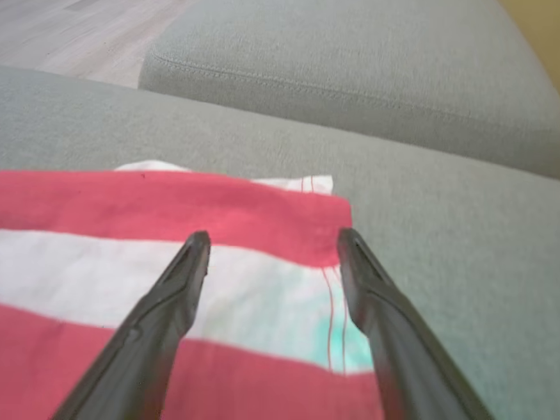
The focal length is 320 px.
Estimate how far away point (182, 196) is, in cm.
14.9
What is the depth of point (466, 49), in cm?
39.4
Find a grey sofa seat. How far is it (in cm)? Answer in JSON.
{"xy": [371, 46], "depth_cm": 37.9}
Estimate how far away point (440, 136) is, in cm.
35.1
